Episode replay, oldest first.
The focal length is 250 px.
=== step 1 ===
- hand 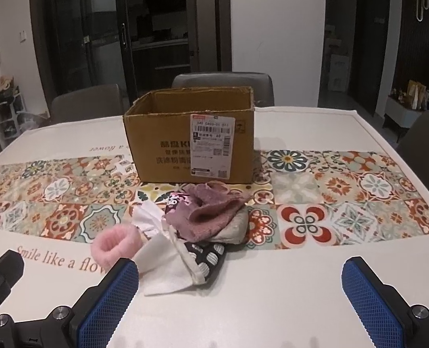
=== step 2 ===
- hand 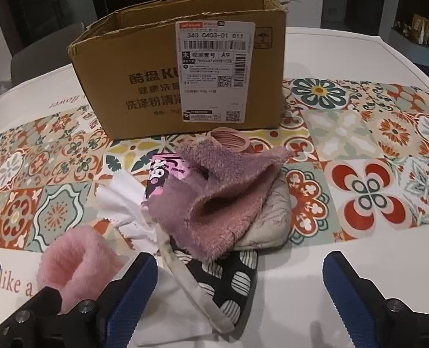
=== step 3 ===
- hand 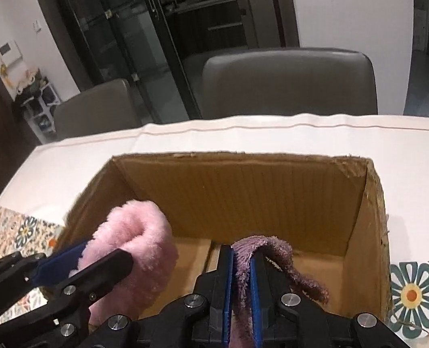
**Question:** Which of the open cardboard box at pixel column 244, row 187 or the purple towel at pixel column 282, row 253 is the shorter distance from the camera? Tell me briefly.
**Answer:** That would be the purple towel.

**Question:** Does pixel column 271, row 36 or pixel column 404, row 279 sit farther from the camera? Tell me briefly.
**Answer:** Pixel column 271, row 36 is the more distant one.

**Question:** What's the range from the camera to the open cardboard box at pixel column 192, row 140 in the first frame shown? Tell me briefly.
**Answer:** Depth: 42.2 cm.

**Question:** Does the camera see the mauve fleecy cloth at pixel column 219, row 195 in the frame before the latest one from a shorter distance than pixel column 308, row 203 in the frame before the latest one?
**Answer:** Yes.

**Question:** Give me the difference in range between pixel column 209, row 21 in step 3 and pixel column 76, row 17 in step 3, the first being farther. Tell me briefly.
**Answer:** About 146.3 cm.

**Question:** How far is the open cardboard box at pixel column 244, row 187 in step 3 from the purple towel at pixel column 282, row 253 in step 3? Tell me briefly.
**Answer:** The distance is about 8.3 cm.

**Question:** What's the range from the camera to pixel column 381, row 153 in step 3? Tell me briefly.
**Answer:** The camera is 32.2 cm from pixel column 381, row 153 in step 3.

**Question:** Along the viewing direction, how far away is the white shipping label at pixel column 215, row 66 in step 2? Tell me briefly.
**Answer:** I'd say 23.2 cm.

